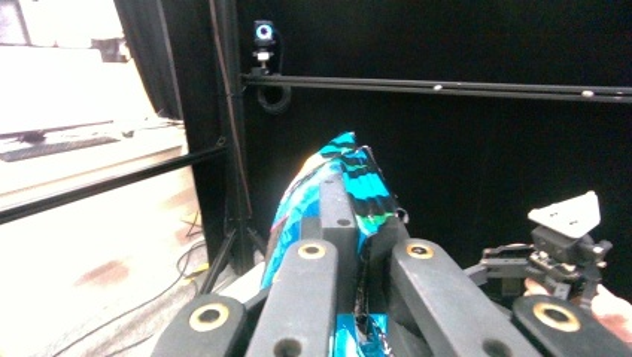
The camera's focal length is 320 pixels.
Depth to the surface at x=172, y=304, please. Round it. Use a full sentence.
From the look of it, the surface at x=172, y=304 is 1.5 metres from the camera.
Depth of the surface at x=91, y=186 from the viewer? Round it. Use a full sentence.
The camera is separated from the surface at x=91, y=186 by 1.0 metres.
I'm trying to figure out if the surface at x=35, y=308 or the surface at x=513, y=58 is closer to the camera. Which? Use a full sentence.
Measured from the camera, the closer of the surface at x=35, y=308 and the surface at x=513, y=58 is the surface at x=513, y=58.
